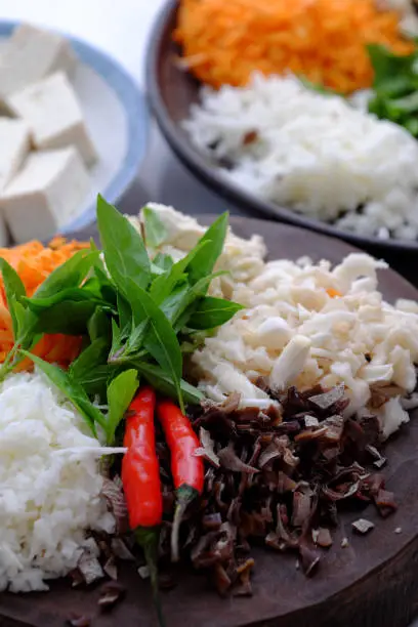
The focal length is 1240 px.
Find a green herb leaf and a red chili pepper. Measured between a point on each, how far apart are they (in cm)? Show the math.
Green herb leaf: pixel (158, 334), depth ≈ 43.0 cm
Red chili pepper: pixel (181, 464), depth ≈ 41.0 cm
Offset in the image plane ≈ 4.4 cm
Depth offset = 43.0 - 41.0 = 2.0 cm
Straight-line distance = √(offset in the image plane² + depth offset²) = √(4.4² + 2.0²) = 4.8 cm
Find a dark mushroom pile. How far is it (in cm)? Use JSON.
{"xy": [275, 479], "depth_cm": 41.7}
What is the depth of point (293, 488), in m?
0.418
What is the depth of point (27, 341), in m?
0.440
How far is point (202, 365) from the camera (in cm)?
45.1
